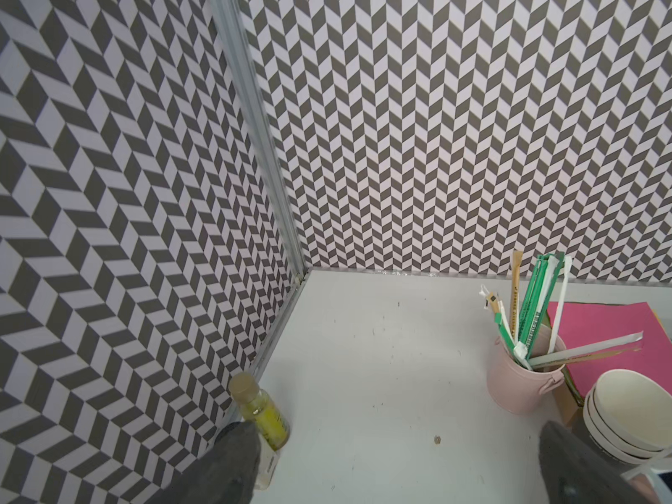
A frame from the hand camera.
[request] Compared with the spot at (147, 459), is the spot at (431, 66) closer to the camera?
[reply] no
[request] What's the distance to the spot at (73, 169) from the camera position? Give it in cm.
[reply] 33.8 centimeters
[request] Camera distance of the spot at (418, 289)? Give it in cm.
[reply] 66.0 centimeters
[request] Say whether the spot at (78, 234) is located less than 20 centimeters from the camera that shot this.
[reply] no
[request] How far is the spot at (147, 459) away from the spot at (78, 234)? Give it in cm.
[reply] 27.4 centimeters
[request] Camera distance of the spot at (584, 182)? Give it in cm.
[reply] 50.3 centimeters
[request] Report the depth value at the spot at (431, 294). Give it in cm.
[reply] 64.0 centimeters
